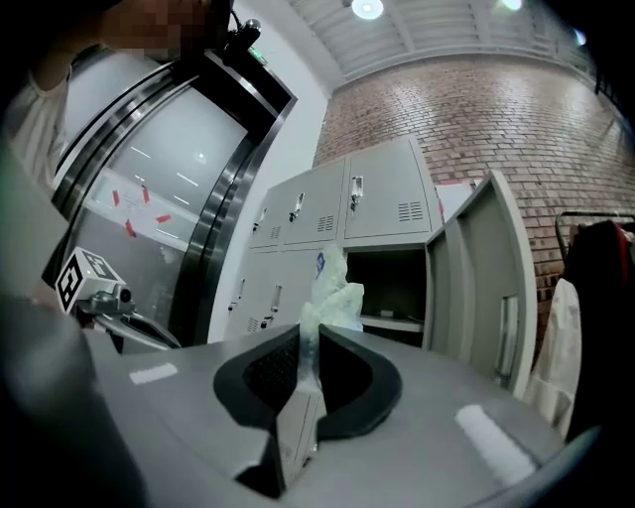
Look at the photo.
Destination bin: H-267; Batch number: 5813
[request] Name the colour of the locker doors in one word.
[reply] Grey
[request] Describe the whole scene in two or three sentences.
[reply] A gripper with black fingers holds a translucent plastic item in front of a bank of grey metal lockers, with one lower door standing open. Behind the lockers is a brick wall under a pale ceiling with round lights. On the left are a dark-framed glass panel with small red marks and a white cube with a black-and-white pattern, and on the right are white and black fabric items.
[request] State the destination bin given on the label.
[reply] Bin H-267
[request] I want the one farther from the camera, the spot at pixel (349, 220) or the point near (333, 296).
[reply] spot at pixel (349, 220)
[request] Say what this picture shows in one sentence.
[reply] A gripper camera view shows the black gripper jaws holding a crinkled, clear plastic item in front of grey metal lockers, one of which is open.
